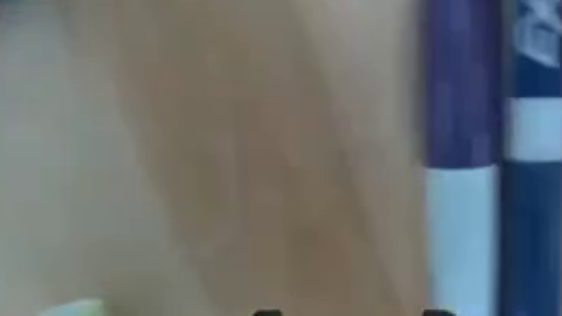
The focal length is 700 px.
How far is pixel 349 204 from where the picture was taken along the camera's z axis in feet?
0.431

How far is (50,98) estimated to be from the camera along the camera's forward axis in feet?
0.433

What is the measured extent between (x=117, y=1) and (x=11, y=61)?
0.023 meters

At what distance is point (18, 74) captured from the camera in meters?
0.132

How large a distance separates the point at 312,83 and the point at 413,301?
4.6 cm

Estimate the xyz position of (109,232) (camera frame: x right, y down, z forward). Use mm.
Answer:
(-33, 14, 134)

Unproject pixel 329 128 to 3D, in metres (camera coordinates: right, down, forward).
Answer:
(0.009, -0.005, 0.130)

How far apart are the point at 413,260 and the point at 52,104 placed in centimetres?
7.4

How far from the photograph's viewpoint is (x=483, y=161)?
0.125 m

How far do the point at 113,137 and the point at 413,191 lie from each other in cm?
5.7

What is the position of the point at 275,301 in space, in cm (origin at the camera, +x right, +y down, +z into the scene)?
(-0.1, 2.8, 13.4)

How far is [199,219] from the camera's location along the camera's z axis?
133 mm

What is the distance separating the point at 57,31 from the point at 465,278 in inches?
3.47

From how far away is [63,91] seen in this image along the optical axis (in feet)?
0.432

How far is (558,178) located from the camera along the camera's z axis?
12.4cm

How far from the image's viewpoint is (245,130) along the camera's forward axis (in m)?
0.131

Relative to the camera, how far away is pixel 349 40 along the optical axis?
128 millimetres

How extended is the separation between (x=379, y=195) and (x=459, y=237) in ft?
0.055
